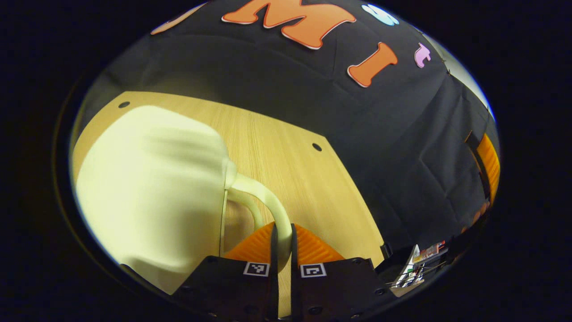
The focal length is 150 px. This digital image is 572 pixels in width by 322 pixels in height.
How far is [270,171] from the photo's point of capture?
0.42 meters

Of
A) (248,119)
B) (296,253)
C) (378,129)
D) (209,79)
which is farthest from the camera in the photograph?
(378,129)

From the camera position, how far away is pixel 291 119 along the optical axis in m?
0.63

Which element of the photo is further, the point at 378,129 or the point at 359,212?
the point at 378,129

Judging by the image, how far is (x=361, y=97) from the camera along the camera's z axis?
56.0 cm

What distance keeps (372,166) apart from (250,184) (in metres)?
1.03

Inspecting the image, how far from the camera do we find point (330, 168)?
0.61 meters

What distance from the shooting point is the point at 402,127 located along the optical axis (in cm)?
69.4

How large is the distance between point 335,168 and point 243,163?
42.5cm

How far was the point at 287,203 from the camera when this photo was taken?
0.37 meters

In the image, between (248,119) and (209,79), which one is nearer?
(209,79)

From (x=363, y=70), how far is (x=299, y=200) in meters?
0.66

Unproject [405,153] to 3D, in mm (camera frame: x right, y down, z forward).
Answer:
(807, -80, 704)

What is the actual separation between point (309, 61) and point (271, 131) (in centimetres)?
35.9

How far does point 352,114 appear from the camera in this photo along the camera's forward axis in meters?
0.65

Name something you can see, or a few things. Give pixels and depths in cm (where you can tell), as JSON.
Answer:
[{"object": "wooden table", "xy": [313, 188], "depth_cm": 46.8}, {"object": "pale yellow suitcase", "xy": [147, 188]}]

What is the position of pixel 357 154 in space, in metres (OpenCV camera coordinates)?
(0.494, -0.079, 0.894)

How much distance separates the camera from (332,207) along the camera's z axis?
0.45m
